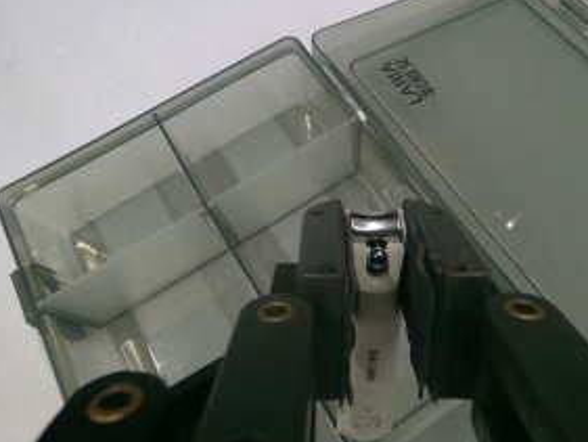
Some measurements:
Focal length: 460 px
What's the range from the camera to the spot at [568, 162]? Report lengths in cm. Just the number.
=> 18.7
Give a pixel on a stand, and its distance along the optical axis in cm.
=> Not in frame.
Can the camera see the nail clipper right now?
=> Yes.
